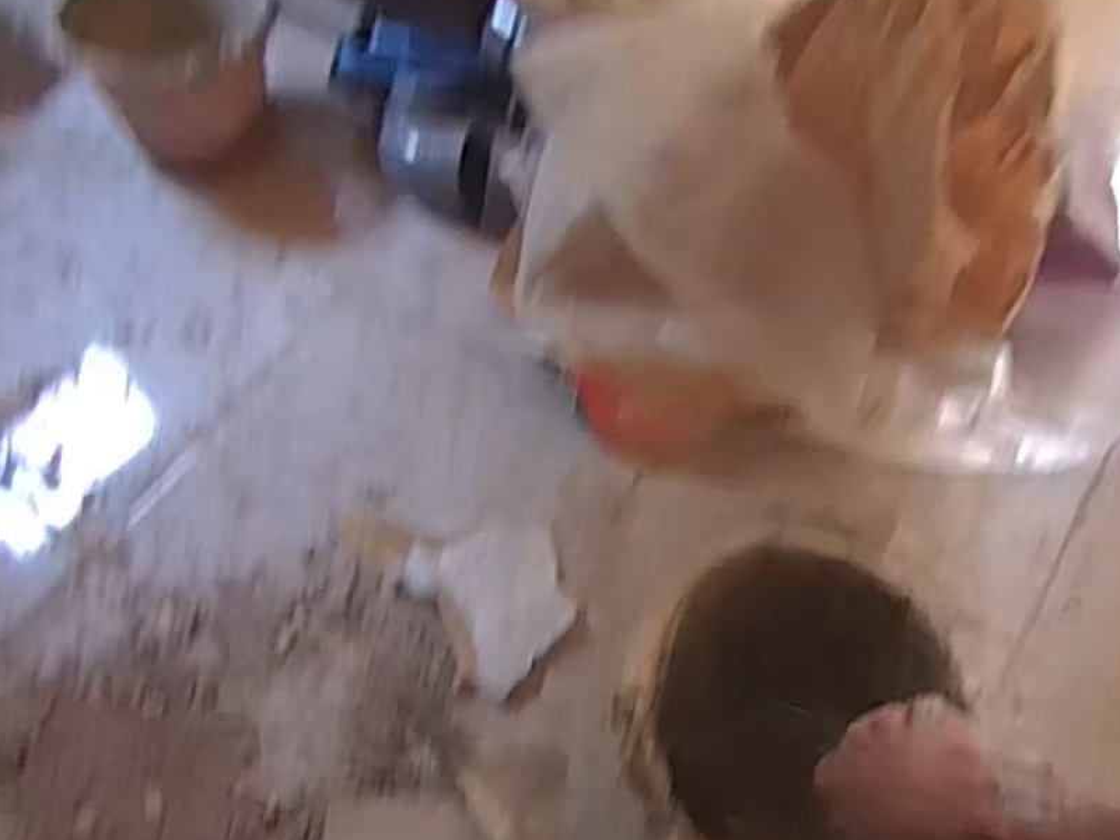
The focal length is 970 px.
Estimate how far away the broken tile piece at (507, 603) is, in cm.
92.5
